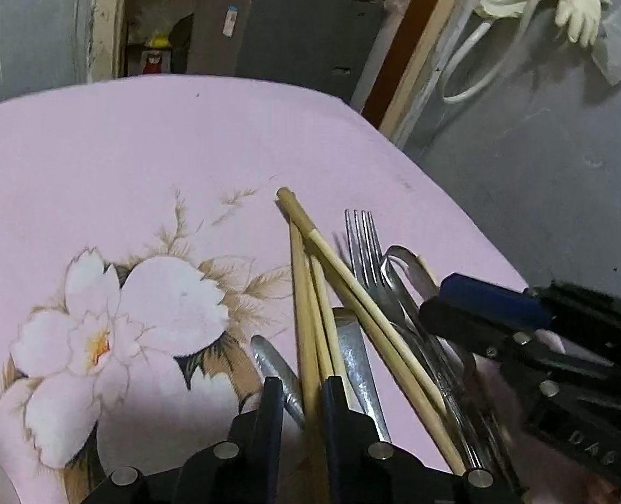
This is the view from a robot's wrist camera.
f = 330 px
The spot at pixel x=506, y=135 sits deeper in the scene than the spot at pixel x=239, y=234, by 0.513 m.
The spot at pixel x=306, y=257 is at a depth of 0.173 m.
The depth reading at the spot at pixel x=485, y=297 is 0.138 m.
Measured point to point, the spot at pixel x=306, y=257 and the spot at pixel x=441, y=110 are 0.837 m apart.
